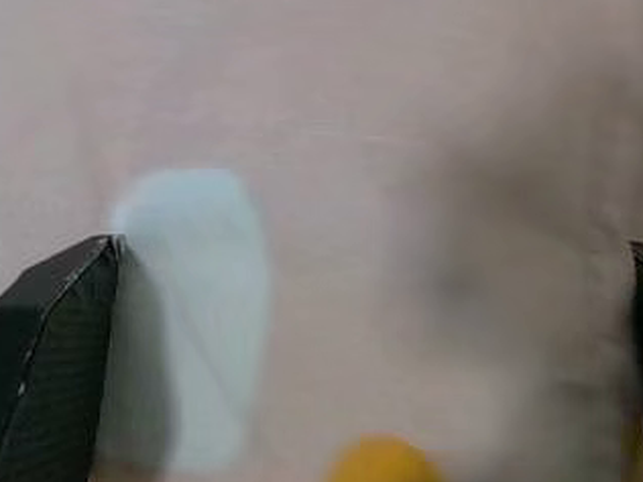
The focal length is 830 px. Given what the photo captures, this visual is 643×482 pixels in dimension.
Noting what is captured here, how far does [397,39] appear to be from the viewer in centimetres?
10.4

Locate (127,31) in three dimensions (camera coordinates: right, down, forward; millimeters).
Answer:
(-27, -29, 111)

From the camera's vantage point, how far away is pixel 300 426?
0.329 ft

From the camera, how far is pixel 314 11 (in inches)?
4.17

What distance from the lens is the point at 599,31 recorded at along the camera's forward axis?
0.361ft

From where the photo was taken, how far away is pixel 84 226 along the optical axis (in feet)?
0.362

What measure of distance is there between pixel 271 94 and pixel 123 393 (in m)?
0.043

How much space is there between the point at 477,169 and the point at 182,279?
4.0 cm

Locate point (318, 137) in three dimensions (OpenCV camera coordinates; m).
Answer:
(0.000, -0.013, 0.104)

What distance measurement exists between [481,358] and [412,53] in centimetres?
3.9

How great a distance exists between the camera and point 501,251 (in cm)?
10.0

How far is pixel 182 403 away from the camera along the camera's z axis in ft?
0.346

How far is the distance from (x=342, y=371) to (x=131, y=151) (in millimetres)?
40

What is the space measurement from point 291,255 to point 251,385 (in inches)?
0.65

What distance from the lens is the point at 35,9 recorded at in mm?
114

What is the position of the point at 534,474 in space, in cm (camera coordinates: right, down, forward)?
(2.4, 2.6, 9.5)

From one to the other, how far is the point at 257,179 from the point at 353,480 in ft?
0.123

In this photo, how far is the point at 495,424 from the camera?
0.315 feet
